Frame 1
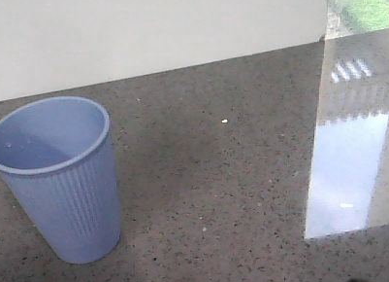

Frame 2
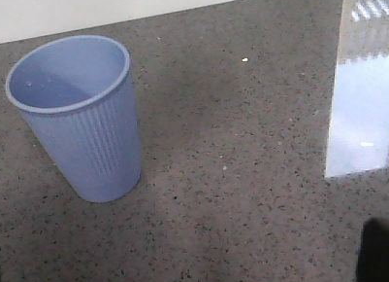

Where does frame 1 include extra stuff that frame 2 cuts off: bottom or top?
Top
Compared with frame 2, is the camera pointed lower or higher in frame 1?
Higher
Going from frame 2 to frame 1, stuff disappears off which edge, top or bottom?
Bottom
